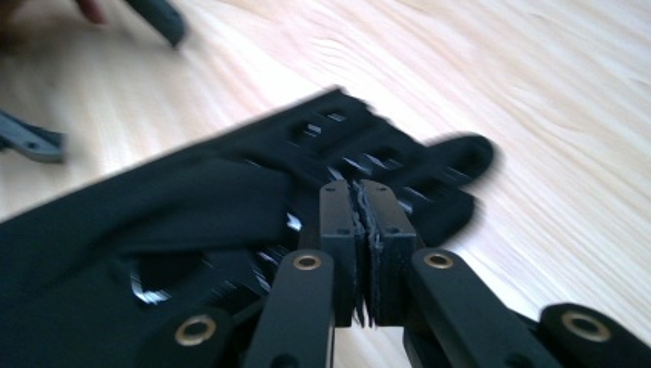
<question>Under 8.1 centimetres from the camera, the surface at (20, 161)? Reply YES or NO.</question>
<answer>NO</answer>
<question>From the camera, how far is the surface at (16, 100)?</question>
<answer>About 18.4 centimetres</answer>
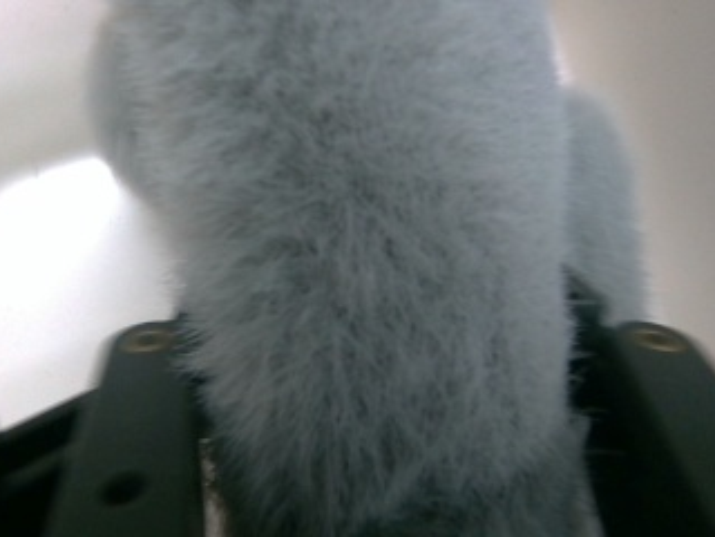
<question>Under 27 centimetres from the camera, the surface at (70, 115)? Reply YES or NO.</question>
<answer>YES</answer>
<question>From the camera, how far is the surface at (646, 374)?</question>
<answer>About 6.9 centimetres</answer>
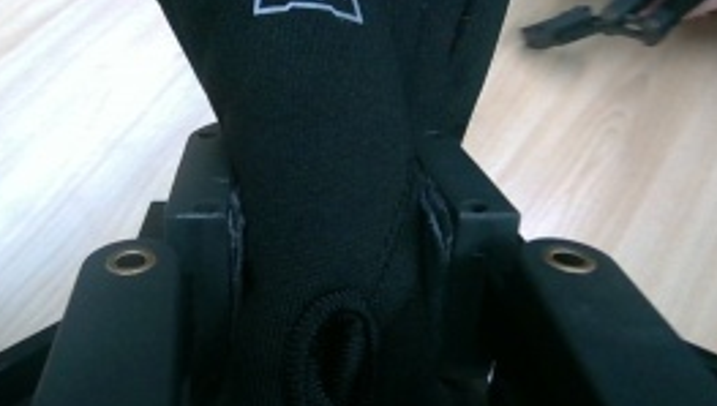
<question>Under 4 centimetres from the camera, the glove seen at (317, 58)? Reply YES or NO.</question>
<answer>NO</answer>
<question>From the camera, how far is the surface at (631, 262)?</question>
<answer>About 36.1 centimetres</answer>
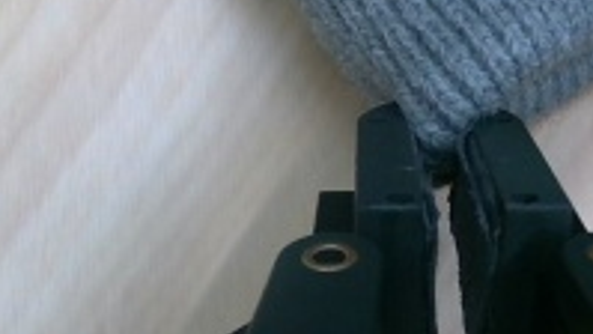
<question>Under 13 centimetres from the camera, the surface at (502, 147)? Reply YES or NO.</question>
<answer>YES</answer>
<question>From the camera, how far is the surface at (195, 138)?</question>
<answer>About 12.5 centimetres</answer>
